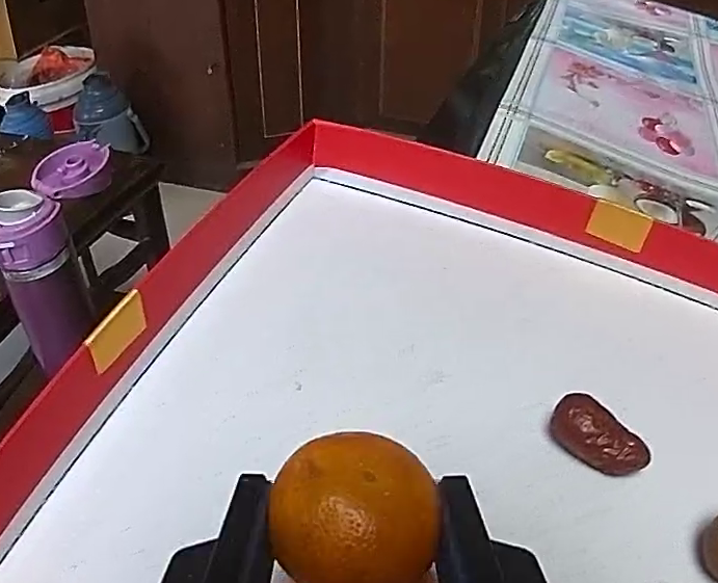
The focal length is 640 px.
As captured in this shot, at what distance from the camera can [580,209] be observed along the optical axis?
0.239 metres

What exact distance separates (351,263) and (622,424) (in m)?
0.112

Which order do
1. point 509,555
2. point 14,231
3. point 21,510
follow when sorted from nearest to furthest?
1. point 509,555
2. point 21,510
3. point 14,231

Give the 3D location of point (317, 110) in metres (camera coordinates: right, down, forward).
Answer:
(-0.103, -0.451, 1.556)

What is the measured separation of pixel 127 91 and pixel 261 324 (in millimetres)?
1531

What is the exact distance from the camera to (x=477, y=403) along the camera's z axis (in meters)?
0.191

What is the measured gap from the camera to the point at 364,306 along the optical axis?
0.219 meters

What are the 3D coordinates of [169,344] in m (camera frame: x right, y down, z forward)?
(-0.061, 0.017, 0.200)

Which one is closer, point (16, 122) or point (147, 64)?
point (16, 122)

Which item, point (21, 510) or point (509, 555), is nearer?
point (509, 555)

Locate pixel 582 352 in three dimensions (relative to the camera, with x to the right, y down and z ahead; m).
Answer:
(0.077, 0.021, 0.211)

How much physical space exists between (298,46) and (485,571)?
1.489 metres

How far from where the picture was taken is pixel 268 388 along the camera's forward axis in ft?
0.624

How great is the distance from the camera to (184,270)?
201 mm

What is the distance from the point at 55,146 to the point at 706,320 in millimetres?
901

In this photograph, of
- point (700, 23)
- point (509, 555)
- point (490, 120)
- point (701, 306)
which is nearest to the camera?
point (509, 555)

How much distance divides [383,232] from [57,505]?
0.156m

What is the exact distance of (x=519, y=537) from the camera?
0.158 meters

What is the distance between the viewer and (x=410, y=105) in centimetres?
147.2

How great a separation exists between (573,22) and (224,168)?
118.6 cm

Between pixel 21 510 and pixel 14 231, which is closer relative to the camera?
pixel 21 510

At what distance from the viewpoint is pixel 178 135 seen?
1558 mm

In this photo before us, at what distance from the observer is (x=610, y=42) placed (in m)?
0.481
